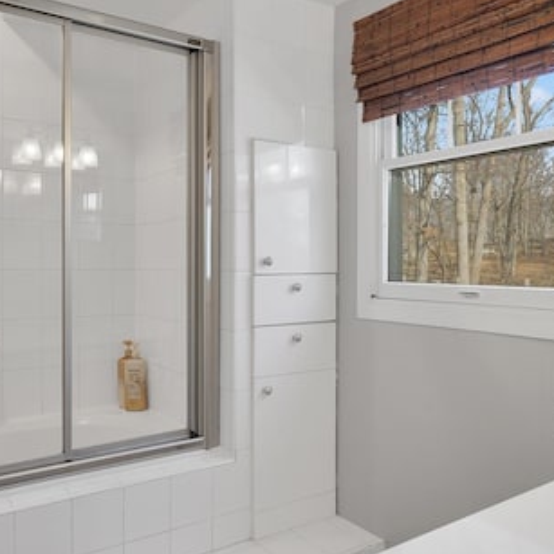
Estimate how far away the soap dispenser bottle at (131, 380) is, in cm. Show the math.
Edges: (130, 339), (133, 412)
Actual size: about 33.8 cm
Apparent size = sqrt((133 - 130)^2 + (412 - 339)^2) = 73 px
Focal length: about 550 px
Depth = focal length * actual size / apparent size = 550 * 33.8 / 73 = 254.7 cm
